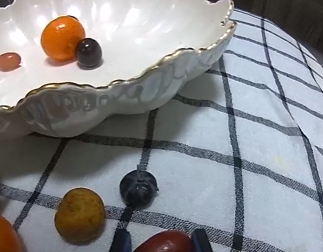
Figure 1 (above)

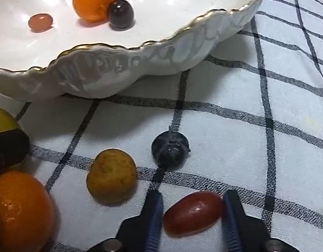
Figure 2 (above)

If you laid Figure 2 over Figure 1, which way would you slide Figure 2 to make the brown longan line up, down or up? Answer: down
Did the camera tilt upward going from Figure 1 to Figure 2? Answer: no
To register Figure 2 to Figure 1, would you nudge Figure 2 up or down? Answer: down
